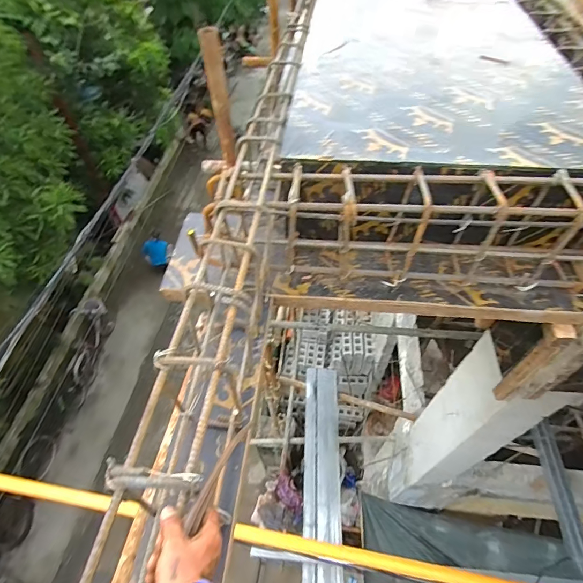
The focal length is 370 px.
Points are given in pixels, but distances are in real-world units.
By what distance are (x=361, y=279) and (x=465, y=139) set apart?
1.411 ft

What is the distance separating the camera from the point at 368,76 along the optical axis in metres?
1.153

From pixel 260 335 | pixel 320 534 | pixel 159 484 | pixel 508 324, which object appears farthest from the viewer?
pixel 320 534

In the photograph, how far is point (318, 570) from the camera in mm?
2129

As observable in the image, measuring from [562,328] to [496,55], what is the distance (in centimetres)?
94.1

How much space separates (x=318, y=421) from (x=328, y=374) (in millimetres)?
354

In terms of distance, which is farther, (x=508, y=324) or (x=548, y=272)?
(x=508, y=324)

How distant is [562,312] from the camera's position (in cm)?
94.2

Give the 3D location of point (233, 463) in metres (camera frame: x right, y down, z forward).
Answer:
(-0.114, 0.337, 0.718)

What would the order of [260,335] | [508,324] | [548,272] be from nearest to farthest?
[260,335], [548,272], [508,324]

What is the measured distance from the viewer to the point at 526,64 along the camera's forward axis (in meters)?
1.182

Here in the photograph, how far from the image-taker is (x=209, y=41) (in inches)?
41.61

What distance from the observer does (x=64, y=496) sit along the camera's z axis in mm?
2137

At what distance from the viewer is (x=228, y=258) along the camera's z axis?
0.908 m

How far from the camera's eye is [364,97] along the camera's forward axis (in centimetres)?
106.7

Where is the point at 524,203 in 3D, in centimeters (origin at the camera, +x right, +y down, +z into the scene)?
(58.0, -22.0, 91.2)

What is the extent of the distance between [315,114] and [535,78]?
703mm

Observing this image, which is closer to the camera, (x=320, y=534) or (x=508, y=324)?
(x=508, y=324)

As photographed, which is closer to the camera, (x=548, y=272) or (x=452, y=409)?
(x=548, y=272)

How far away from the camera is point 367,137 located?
0.929 meters

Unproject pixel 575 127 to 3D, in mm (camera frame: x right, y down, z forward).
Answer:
(740, -428, 954)

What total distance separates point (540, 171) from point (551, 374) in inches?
24.89

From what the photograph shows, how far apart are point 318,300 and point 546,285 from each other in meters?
0.599
